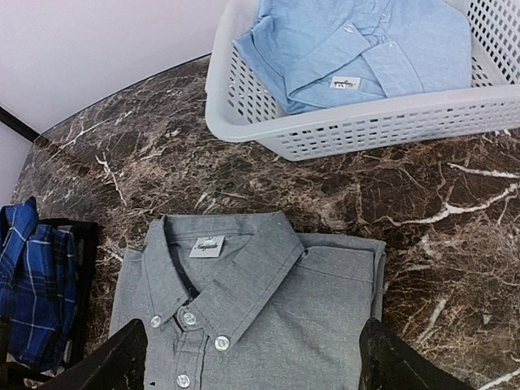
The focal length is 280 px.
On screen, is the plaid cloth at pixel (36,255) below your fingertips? No.
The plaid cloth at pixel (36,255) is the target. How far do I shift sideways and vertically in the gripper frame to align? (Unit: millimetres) left: 276, then down: 100
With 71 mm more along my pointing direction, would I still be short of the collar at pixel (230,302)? Yes.
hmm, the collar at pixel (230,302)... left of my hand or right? left
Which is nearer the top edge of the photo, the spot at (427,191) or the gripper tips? The spot at (427,191).
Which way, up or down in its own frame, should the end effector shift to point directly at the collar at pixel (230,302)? down
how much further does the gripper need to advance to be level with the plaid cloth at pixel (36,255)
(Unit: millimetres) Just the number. 153
